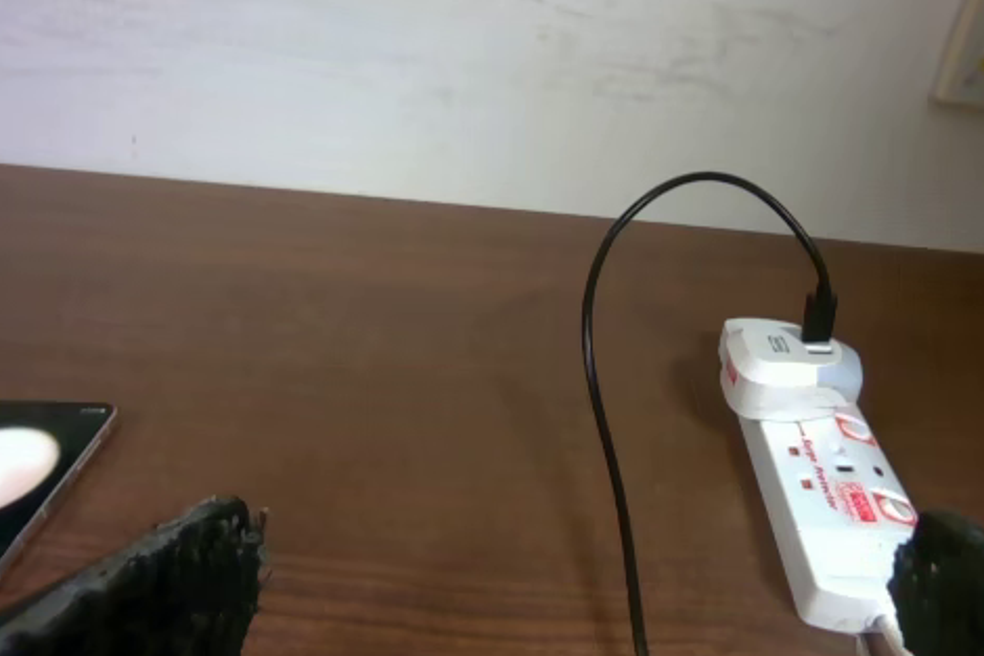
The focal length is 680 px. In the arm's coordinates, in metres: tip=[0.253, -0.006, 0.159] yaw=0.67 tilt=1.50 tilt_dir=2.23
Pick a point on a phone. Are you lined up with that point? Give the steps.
Phone: pixel (9, 449)
Spot straight below the gripper: below the picture
Gap right in the picture ≈ -0.250 m
Gap up in the picture ≈ 0.166 m
Picture right, in the arm's axes = (cos(yaw), sin(yaw)) = (cos(0.67), sin(0.67)) = (0.784, 0.621)
Picture up, in the arm's axes = (-sin(yaw), cos(yaw)) = (-0.621, 0.784)
Move = gap right * picture right + gap up * picture up = -0.250 * (0.784, 0.621) + 0.166 * (-0.621, 0.784) = (-0.299, -0.025) m
Target = tip + move = (0.253, -0.006) + (-0.299, -0.025) = (-0.046, -0.031) m
Length of the move = sqrt((-0.299)^2 + (-0.025)^2) = 0.300 m
Lined up (within 0.02 m)? 0.300 >= 0.02, so no
